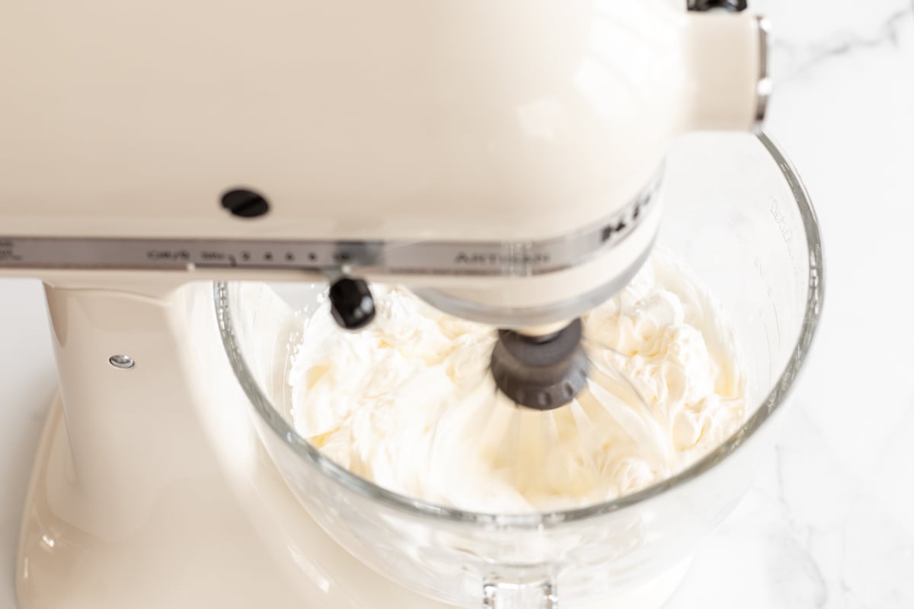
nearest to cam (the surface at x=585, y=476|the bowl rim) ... The bowl rim
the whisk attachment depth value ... 581 millimetres
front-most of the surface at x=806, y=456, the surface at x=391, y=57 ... The surface at x=391, y=57
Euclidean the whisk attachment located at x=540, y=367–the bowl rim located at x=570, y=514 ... 54 millimetres
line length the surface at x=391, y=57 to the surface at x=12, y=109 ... 116 millimetres
